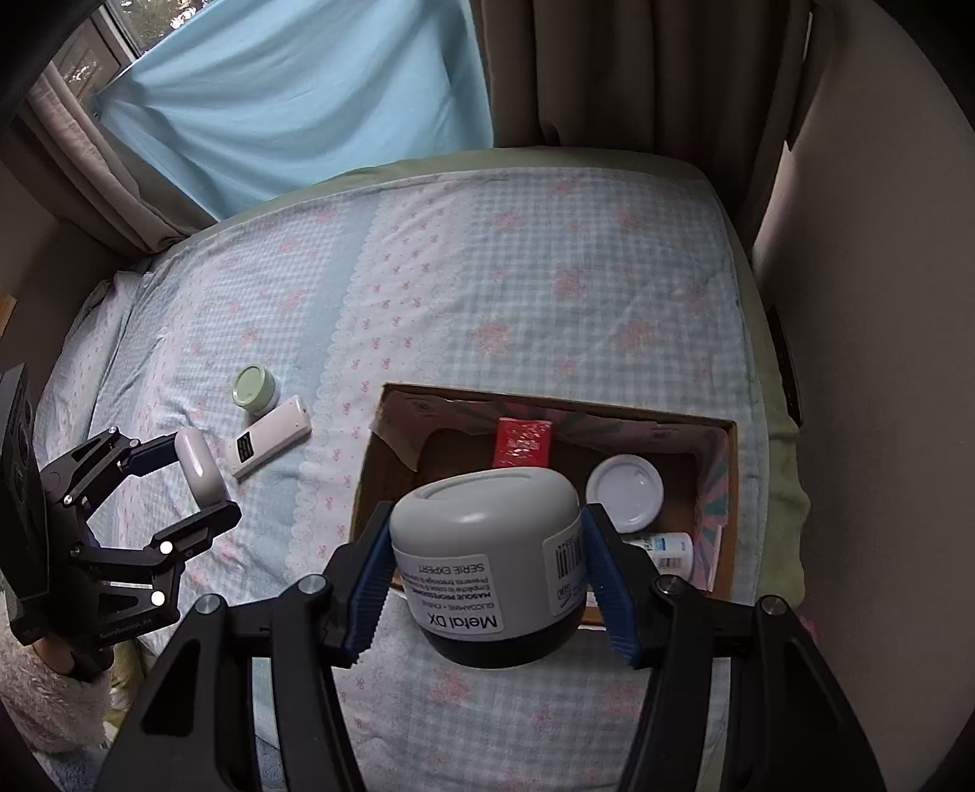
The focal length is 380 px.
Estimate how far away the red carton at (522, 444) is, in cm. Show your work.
Physical span ≈ 4.4 cm
Edge pixels: (494, 442), (550, 446)
Span in the image = √((550 − 494)² + (446 − 442)²) = 56 px
Depth = focal length × physical span ÷ span in the image = 380 × 4.4 ÷ 56 = 29.9 cm
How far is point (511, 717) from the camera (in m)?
0.294
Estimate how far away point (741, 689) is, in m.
0.049
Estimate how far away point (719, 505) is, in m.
0.263
